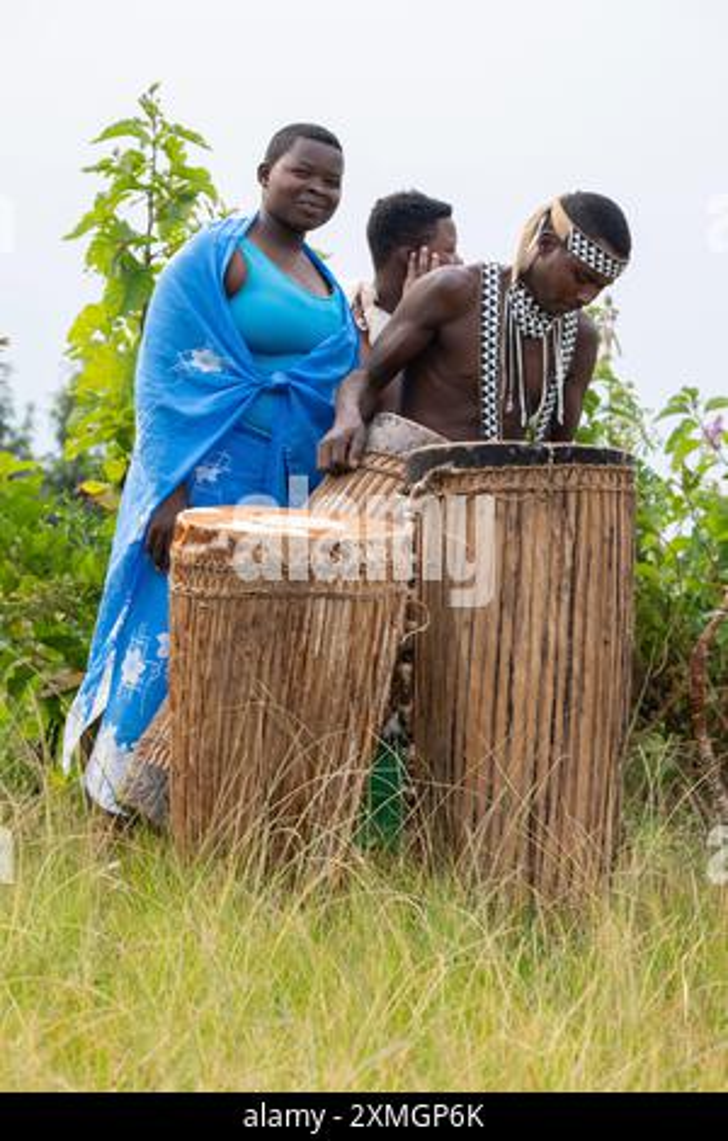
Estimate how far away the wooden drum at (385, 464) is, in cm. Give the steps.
Edge pixels: (413, 421), (328, 516)
Physical span ≈ 27.1 cm
Span in the image = √((413 - 328)² + (516 - 421)²) = 127 px
Focal length ≈ 4020 px
Distance from the camera = focal length · physical span / span in the image = 4020 · 27.1 / 127 = 857.8 cm
